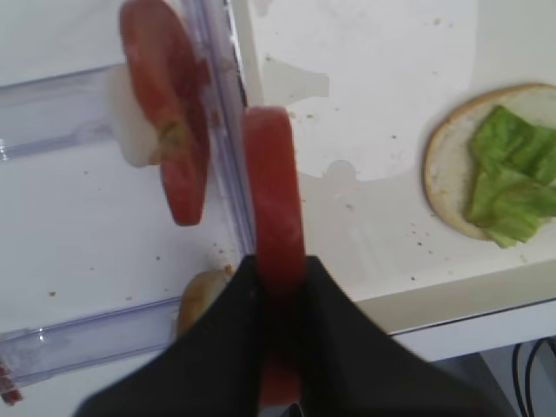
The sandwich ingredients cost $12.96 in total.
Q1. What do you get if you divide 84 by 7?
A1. Dividing 84 by 7 gives 12.

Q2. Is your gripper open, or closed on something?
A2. Closed on something red

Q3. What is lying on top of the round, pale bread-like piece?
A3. A green leafy piece, like lettuce

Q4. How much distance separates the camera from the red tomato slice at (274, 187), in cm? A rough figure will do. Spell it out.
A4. ten centimetres

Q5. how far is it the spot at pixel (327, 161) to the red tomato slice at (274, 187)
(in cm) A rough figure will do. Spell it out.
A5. fourteen centimetres

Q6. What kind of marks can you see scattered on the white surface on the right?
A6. Small dark specks

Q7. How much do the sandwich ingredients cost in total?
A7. The sandwich ingredients cost $12.96 in total.

